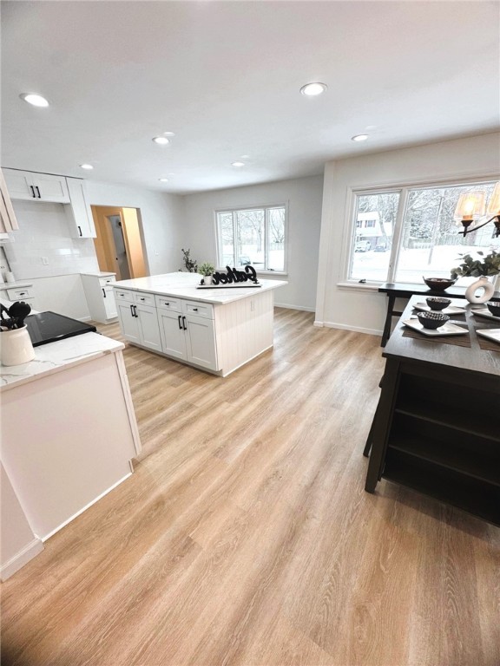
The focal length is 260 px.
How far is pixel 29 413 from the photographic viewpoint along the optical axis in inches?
47.1

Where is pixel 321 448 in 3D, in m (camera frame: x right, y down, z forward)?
(0.52, 0.84, 1.90)

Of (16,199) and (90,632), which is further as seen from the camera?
(16,199)

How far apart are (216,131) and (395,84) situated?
161 cm

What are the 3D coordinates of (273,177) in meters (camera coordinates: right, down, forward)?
(0.42, -2.81, 4.73)

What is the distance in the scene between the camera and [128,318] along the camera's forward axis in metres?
3.57

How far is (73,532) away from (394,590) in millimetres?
1580

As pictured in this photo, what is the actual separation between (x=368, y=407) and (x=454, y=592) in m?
1.29

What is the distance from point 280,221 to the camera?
5328 millimetres

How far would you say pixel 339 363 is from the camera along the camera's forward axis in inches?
124

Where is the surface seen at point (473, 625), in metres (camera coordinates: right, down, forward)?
(0.87, 1.14, 1.02)

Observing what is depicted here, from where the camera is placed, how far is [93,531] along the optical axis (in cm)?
139

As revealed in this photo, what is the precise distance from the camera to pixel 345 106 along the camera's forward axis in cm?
219

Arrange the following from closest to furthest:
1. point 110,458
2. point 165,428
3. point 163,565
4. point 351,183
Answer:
point 163,565 → point 110,458 → point 165,428 → point 351,183

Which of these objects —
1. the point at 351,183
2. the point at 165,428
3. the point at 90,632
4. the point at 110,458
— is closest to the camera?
the point at 90,632

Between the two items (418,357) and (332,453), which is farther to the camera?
(332,453)

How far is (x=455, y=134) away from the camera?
285cm

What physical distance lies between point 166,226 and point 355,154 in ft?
14.4

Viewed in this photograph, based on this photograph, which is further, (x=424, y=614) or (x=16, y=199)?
(x=16, y=199)

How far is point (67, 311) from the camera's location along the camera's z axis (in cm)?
478

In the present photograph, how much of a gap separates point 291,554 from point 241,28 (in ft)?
8.81

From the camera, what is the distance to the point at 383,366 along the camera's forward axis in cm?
302

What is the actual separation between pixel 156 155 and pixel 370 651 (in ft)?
14.8
